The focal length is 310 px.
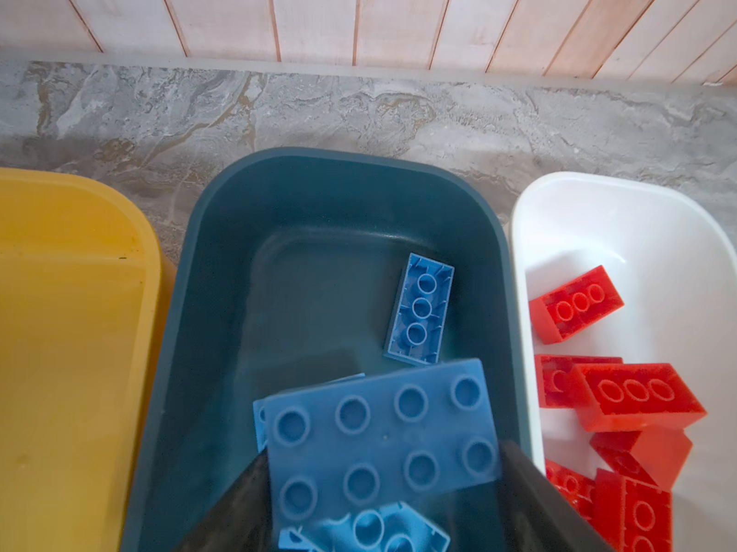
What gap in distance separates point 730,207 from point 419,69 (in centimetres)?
34.1

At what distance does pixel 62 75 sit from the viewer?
0.799 feet

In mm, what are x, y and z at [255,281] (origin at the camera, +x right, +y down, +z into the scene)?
(-73, 4, 207)

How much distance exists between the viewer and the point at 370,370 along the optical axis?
203 millimetres

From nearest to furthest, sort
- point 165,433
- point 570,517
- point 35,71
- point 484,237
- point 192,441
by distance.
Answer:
point 570,517
point 165,433
point 192,441
point 484,237
point 35,71

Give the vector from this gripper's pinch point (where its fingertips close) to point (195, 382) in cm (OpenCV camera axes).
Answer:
(-8.7, -0.5, 6.0)

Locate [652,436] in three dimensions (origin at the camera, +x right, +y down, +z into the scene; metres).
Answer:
(0.178, 0.094, 0.179)

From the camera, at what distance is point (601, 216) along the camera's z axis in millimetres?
220

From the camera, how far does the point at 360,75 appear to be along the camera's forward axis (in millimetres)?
297

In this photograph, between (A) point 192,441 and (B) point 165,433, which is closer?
(B) point 165,433

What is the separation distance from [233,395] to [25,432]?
10.5 cm

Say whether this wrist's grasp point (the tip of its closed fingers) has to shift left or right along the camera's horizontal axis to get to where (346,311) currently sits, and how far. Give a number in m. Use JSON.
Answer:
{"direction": "left", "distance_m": 0.020}

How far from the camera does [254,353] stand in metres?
0.196

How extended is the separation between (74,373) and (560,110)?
0.425 meters

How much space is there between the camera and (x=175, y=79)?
0.831ft

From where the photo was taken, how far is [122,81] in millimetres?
247

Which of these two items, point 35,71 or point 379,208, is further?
point 35,71

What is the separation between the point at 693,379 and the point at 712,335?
0.105 ft

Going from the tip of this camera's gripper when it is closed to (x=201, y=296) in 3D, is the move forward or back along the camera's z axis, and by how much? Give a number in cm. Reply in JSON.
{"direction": "forward", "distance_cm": 6.4}

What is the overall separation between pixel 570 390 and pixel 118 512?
0.228m

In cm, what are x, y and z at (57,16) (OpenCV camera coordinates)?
(-23.4, -18.4, 25.5)

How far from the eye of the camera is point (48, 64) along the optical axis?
0.245m

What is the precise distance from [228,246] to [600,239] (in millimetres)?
275

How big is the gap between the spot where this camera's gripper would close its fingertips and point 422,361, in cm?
9.6

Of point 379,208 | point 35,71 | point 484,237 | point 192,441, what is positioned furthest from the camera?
point 35,71

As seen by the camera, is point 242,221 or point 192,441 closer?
point 192,441

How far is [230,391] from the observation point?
18.5 cm
